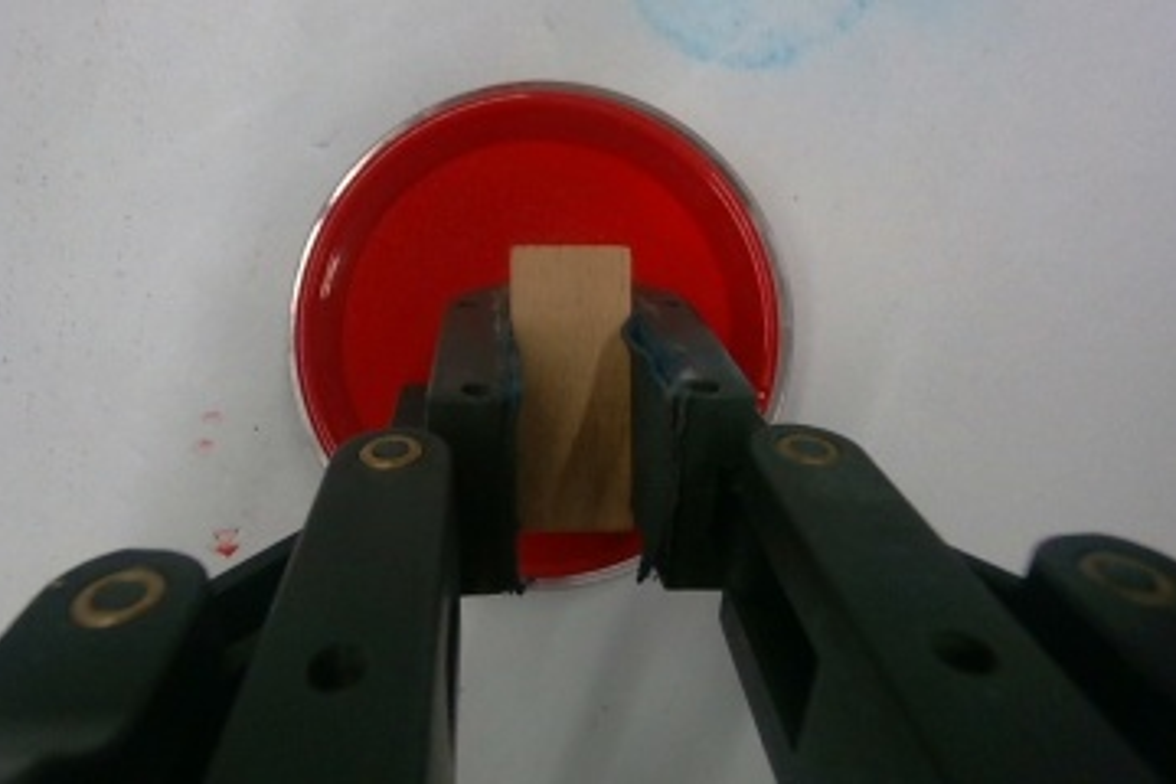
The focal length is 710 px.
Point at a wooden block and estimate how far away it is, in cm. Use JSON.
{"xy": [570, 279], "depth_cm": 9.4}
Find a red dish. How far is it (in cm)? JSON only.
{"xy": [537, 164], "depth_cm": 11.2}
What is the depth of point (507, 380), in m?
0.078
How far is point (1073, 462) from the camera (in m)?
0.116
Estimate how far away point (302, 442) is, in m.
0.130
